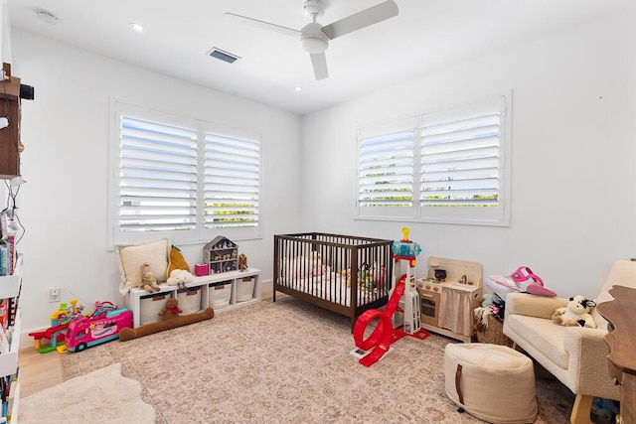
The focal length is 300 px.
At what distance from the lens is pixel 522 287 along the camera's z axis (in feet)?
8.21

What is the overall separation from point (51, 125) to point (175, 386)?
254cm

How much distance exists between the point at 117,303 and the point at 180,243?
850 mm

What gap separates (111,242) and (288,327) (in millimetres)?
2009

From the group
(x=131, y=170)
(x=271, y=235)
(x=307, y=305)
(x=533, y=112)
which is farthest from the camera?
(x=271, y=235)

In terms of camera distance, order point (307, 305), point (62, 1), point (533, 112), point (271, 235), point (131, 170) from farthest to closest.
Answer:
point (271, 235)
point (307, 305)
point (131, 170)
point (533, 112)
point (62, 1)

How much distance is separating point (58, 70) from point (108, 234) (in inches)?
62.5

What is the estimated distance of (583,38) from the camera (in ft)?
7.92

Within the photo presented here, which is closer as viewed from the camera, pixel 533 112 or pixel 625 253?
pixel 625 253

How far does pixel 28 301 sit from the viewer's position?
8.73 ft

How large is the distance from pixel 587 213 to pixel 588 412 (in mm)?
1484

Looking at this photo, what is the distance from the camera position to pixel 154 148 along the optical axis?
3350 mm

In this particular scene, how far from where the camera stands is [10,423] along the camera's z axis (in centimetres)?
122

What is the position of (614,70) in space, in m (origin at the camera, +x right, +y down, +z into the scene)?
(2.25, -1.08, 2.29)

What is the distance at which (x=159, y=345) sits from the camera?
106 inches

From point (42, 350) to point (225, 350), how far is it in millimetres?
1544

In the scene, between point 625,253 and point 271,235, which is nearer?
point 625,253

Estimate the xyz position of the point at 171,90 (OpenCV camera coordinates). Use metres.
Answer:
(-1.70, -1.40, 3.49)

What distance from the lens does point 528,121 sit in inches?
105

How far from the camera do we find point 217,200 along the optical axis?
391 centimetres

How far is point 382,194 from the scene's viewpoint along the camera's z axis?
3.76 meters

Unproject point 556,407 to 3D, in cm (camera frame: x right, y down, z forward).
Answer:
(151, 124, 191)

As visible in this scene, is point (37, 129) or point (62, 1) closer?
point (62, 1)
